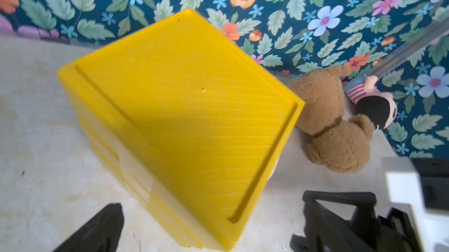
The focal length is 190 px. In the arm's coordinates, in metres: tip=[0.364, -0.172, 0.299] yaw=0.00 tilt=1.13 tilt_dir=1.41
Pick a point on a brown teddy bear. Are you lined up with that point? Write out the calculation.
Brown teddy bear: pixel (337, 147)
Going straight down, the gripper lands at: (161, 243)
Error right in the picture ≈ 0.349 m
Error up in the picture ≈ 0.164 m
Picture right, in the arm's axes = (cos(yaw), sin(yaw)) = (cos(0.00), sin(0.00)) = (1.000, 0.000)
Picture up, in the arm's axes = (-sin(yaw), cos(yaw)) = (0.000, 1.000)
Move = error right × picture right + error up × picture up = 0.349 × (1.000, 0.000) + 0.164 × (0.000, 1.000) = (0.349, 0.164) m
Goal = tip + move = (0.364, -0.172) + (0.349, 0.164) = (0.713, -0.008) m
Length of the move = √(0.349² + 0.164²) = 0.386 m
Lined up (within 0.02 m)? 0.386 ≥ 0.02, so no
